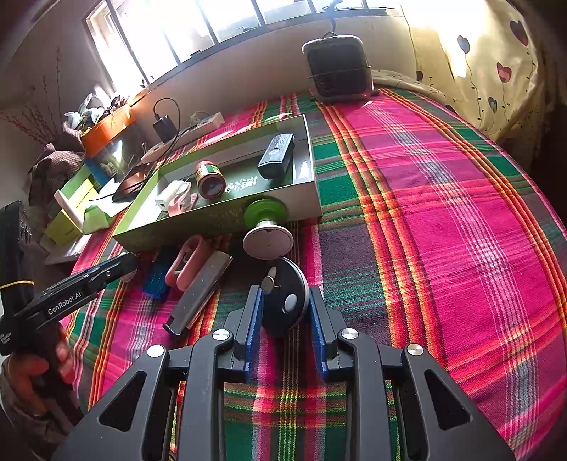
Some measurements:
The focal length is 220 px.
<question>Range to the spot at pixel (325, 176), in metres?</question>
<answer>0.203 m</answer>
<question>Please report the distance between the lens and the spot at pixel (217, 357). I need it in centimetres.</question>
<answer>6.7 cm</answer>
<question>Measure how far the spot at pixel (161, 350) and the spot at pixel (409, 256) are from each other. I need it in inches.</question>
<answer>5.7 in</answer>
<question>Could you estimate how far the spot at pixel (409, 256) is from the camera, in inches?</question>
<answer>4.9 in</answer>
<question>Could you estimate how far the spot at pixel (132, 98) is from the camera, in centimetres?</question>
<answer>51.8 cm</answer>
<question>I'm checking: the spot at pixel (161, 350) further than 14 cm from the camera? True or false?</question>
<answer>false</answer>
